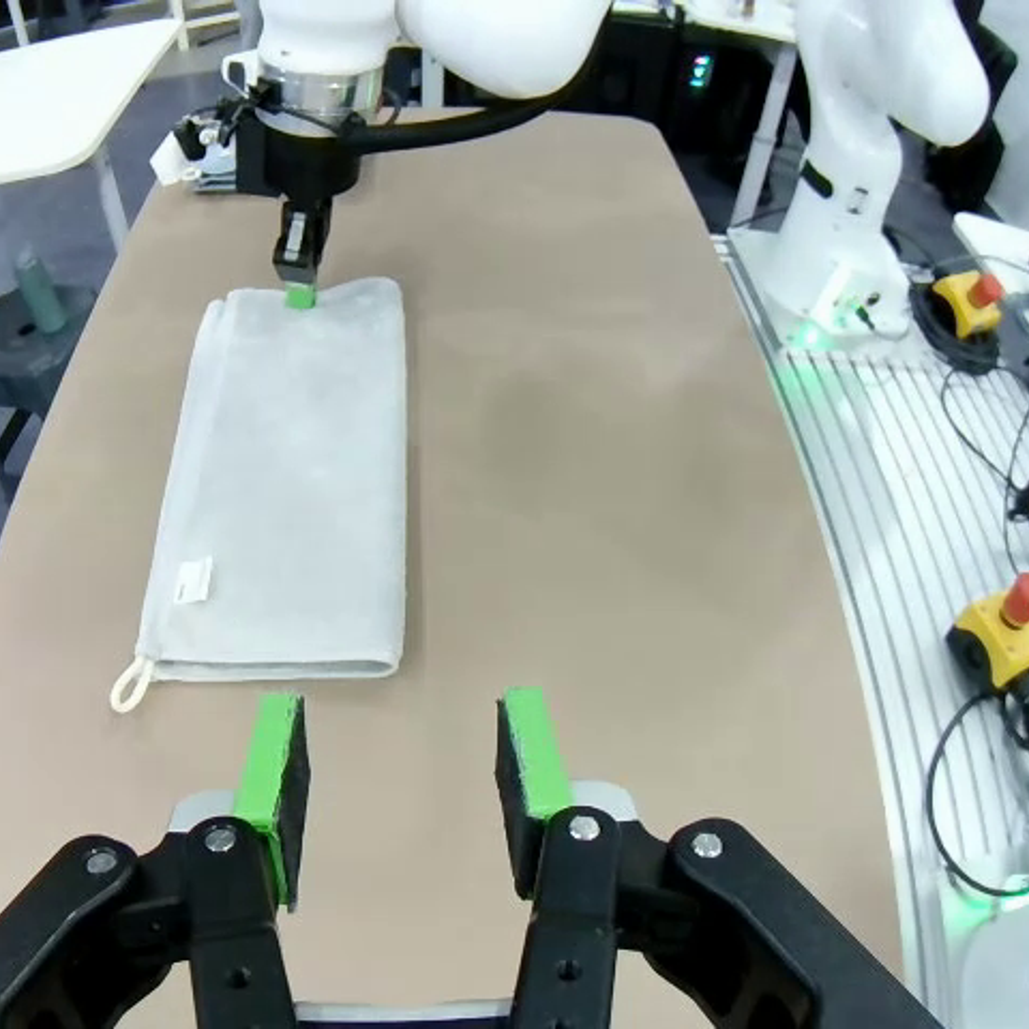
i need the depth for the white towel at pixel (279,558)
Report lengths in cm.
It's about 50.6 cm away.
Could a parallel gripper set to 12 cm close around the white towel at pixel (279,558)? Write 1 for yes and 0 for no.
0
